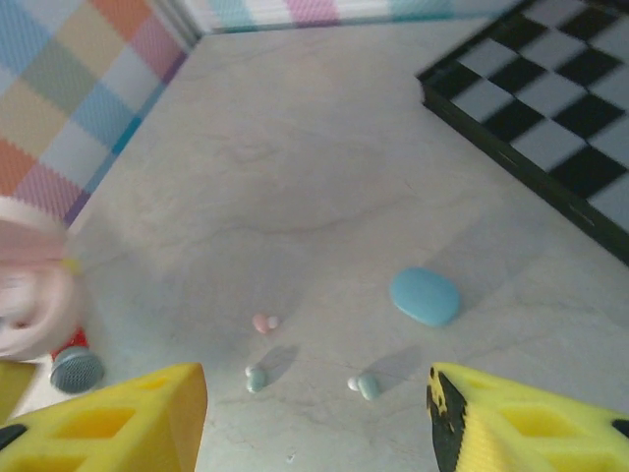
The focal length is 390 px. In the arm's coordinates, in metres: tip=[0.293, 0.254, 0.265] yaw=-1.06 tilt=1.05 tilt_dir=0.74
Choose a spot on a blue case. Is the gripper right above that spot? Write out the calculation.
Blue case: at (425, 295)
Where the gripper would land: (438, 443)
Error right in the picture ~ 0.011 m (measured parallel to the ground, though from here the point appears left of the landing spot)
Error up in the picture ~ 0.108 m
Picture right, in the arm's axes = (cos(yaw), sin(yaw)) = (cos(-1.06), sin(-1.06)) = (0.489, -0.872)
Picture up, in the arm's axes = (-sin(yaw), cos(yaw)) = (0.872, 0.489)
Move = error right * picture right + error up * picture up = 0.011 * (0.489, -0.872) + 0.108 * (0.872, 0.489) = (0.100, 0.043) m
Target = tip + move = (0.293, 0.254) + (0.100, 0.043) = (0.393, 0.297) m
Length of the move = sqrt(0.100**2 + 0.043**2) = 0.109 m
Lined up (within 0.02 m)? 0.109 >= 0.02, so no
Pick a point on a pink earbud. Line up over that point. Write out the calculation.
Pink earbud: at (264, 322)
Where the gripper would land: (438, 443)
Error right in the picture ~ -0.150 m
Error up in the picture ~ 0.114 m
Picture right, in the arm's axes = (cos(yaw), sin(yaw)) = (cos(-1.06), sin(-1.06)) = (0.489, -0.872)
Picture up, in the arm's axes = (-sin(yaw), cos(yaw)) = (0.872, 0.489)
Move = error right * picture right + error up * picture up = -0.150 * (0.489, -0.872) + 0.114 * (0.872, 0.489) = (0.026, 0.187) m
Target = tip + move = (0.293, 0.254) + (0.026, 0.187) = (0.319, 0.441) m
Length of the move = sqrt(0.026**2 + 0.187**2) = 0.189 m
Already lined up (within 0.02 m)? 0.189 >= 0.02, so no
